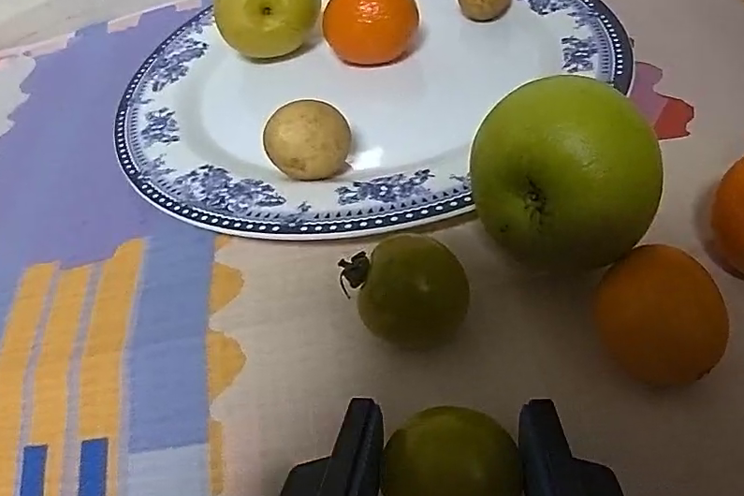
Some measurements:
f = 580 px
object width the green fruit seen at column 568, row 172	5 centimeters
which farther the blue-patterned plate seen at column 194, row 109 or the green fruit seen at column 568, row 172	the blue-patterned plate
